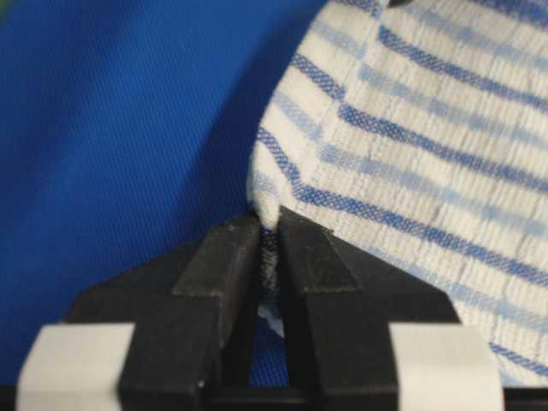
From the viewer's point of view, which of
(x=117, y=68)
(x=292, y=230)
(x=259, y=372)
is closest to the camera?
(x=292, y=230)

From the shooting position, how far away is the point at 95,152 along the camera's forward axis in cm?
17.1

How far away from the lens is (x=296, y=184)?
0.169m

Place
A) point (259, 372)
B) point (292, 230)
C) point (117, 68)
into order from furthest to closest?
point (117, 68) → point (259, 372) → point (292, 230)

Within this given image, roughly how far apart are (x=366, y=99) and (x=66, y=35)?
0.103 m

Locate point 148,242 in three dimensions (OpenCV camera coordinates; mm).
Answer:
(-34, 12, 162)

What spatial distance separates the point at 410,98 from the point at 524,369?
0.091m

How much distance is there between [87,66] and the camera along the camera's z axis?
0.180 meters

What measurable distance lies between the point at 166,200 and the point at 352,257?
8.0 cm

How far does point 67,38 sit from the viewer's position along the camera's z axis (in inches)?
7.23

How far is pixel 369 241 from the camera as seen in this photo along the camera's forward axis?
0.553 feet

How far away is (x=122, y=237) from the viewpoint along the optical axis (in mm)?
163

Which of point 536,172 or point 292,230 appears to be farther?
point 536,172

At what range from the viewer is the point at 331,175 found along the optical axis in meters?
0.173

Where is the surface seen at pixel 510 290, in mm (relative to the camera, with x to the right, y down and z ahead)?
(75, 27, 166)

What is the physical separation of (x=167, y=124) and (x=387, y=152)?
7.0cm

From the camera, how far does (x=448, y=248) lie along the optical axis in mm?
168

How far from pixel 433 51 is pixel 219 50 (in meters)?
0.071

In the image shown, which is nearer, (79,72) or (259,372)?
(259,372)

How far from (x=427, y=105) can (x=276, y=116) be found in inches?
2.02

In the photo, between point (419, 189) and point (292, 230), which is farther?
point (419, 189)

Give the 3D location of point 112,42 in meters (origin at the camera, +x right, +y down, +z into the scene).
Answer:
(-0.051, -0.053, 0.182)

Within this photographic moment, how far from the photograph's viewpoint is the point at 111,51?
181 millimetres
